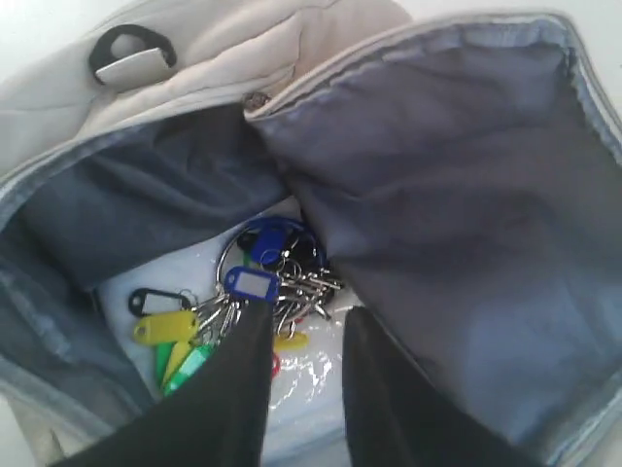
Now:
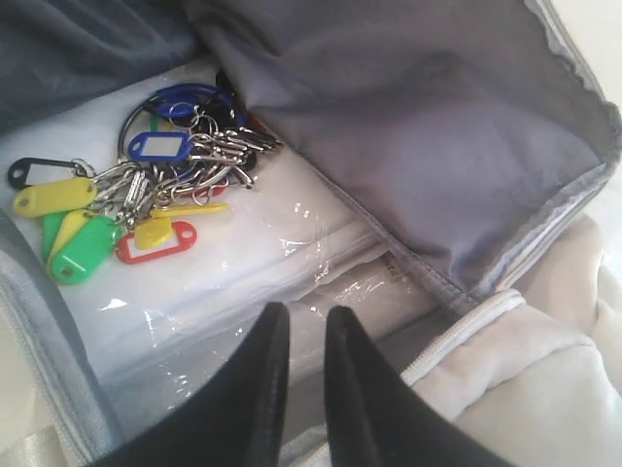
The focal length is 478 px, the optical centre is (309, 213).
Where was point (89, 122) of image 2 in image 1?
[193, 253]
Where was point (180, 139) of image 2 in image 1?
[268, 281]
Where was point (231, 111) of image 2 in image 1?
[314, 249]
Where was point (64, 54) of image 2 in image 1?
[174, 216]
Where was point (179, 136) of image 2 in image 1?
[268, 278]
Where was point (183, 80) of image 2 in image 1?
[272, 213]
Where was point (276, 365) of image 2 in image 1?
on the gripper
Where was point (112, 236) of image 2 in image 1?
hidden
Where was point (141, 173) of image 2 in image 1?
[235, 304]
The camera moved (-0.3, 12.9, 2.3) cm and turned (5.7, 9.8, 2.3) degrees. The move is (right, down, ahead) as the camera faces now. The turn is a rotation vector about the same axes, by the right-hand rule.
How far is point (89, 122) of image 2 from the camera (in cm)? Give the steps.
Match in image 1: (193, 253)
Lens distortion: small
With the camera's turn undone = (193, 253) rotated by (-5.7, -9.8, -2.3) degrees = (102, 312)
Shift in y = 312 − 122 = 190 px
Pixels from centre = 312 − 213 = 99 px
Depth = (focal length × move down − pixels from centre × move ahead) / shift = (478 × 12.9 − 99 × 2.3) / 190 = (6166.2 − 227.7) / 190 = 5938.5 / 190 = 31.3 cm
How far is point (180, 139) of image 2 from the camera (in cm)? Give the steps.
Match in image 1: (268, 281)
Lens distortion: small
With the camera's turn undone = (268, 281) rotated by (-5.7, -9.8, -2.3) degrees = (186, 337)
Shift in y = 337 − 139 = 198 px
Pixels from centre = 337 − 213 = 124 px
Depth = (focal length × move down − pixels from centre × move ahead) / shift = (478 × 12.9 − 124 × 2.3) / 198 = (6166.2 − 285.2) / 198 = 5881 / 198 = 29.7 cm
